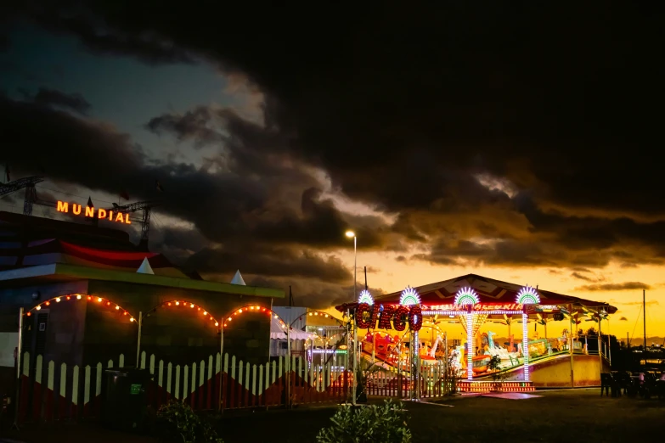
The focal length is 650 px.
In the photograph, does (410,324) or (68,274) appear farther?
(410,324)

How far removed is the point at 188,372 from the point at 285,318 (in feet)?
106

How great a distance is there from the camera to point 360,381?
19.5 meters

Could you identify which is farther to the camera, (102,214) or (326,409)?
(102,214)

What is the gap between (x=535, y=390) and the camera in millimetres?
27281

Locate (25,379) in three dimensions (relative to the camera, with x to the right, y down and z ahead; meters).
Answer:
(-6.09, 3.15, 12.86)

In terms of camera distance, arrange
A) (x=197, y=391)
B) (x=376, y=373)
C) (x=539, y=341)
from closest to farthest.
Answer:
(x=197, y=391) → (x=376, y=373) → (x=539, y=341)

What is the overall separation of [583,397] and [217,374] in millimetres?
13522

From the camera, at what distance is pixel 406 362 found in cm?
2477

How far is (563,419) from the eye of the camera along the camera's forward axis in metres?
15.7

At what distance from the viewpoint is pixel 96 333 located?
14.4 meters

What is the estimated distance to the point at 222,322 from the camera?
54.6ft

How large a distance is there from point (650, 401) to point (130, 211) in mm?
44362

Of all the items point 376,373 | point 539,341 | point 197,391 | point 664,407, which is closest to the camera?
point 197,391

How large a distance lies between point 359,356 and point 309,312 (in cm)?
288

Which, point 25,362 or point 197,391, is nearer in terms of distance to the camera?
point 25,362

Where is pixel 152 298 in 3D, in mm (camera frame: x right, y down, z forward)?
(-4376, 1868, 15727)

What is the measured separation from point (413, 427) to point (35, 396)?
782 cm

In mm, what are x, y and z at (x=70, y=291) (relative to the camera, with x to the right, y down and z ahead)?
(-5963, 1597, 14750)

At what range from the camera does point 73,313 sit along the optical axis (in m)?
14.6

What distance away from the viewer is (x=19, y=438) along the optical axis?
37.2 ft

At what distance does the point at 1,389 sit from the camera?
1510 cm

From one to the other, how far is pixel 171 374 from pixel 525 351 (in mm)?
17251
